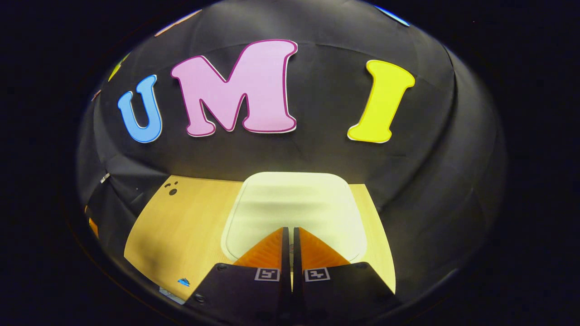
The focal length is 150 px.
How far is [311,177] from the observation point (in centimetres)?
28.5

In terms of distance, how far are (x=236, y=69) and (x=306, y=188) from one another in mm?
342

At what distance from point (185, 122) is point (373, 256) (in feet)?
2.585

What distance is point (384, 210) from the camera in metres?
0.651

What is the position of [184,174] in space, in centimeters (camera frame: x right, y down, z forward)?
(-58.2, 4.0, 64.8)

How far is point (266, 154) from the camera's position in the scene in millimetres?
480

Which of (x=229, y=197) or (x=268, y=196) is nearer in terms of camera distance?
(x=268, y=196)

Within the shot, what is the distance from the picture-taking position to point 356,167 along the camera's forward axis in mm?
521

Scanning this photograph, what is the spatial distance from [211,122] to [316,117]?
0.986ft

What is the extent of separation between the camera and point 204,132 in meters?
0.391

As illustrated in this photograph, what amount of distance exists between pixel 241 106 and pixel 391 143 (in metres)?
0.486

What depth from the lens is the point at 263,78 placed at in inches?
10.73

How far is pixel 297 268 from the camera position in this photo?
7.5 centimetres

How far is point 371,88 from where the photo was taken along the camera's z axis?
10.56 inches

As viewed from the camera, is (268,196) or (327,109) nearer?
(268,196)

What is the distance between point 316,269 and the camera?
66mm

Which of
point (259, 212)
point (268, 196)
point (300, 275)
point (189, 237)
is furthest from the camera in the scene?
point (189, 237)

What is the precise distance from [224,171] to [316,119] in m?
0.452

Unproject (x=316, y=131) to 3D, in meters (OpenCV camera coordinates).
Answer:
(0.076, -0.120, 0.395)

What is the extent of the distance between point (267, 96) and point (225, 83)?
118 mm

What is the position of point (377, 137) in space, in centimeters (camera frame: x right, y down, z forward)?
(27.7, -11.0, 39.1)

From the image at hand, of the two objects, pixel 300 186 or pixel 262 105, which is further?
pixel 262 105

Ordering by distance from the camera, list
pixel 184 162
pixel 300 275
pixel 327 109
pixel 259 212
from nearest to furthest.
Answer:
pixel 300 275, pixel 259 212, pixel 327 109, pixel 184 162
